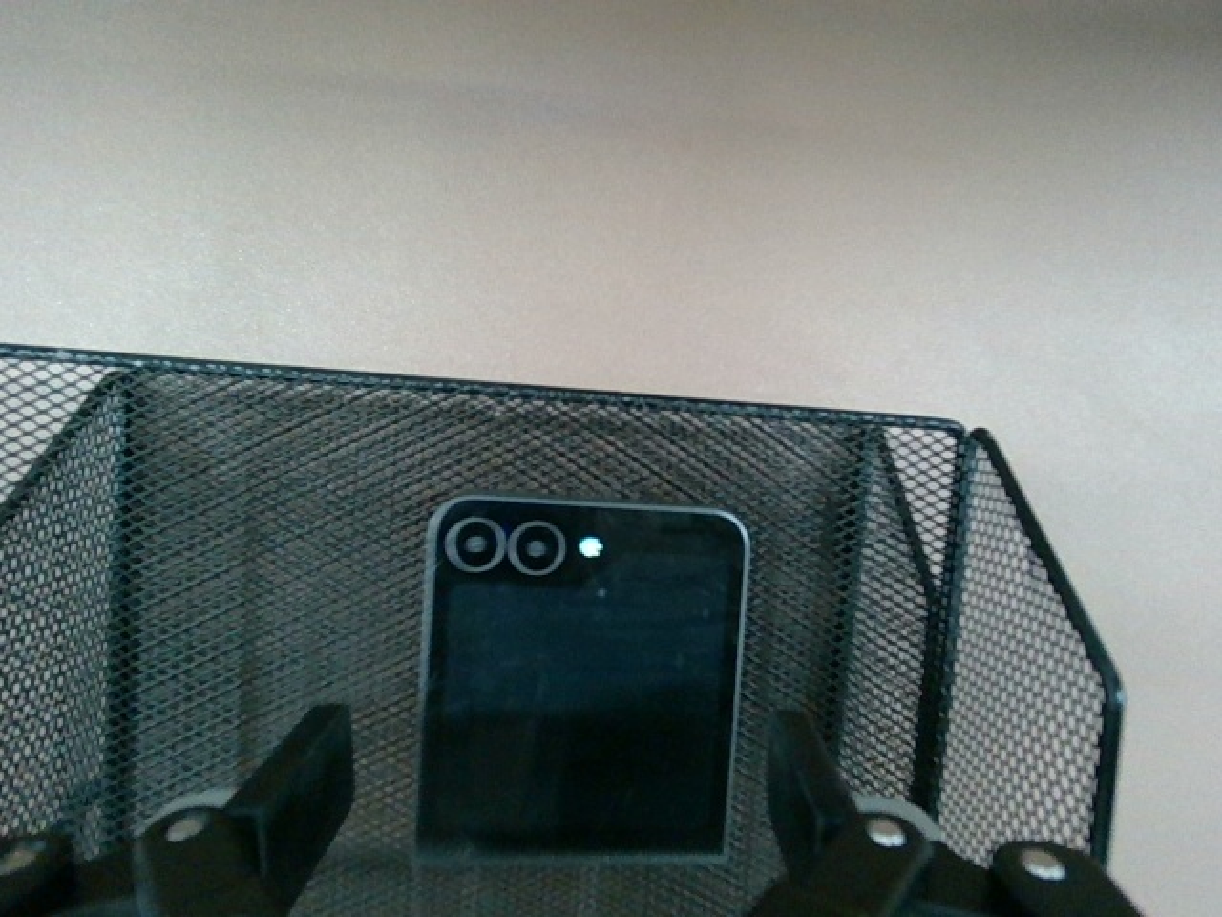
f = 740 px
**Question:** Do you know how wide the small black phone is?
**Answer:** 7.1cm

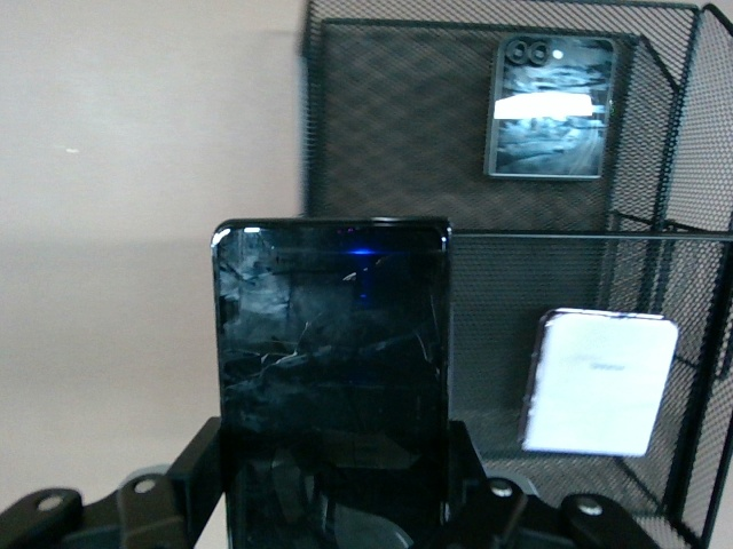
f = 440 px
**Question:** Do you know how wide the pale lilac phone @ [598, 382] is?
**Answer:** 7.5cm

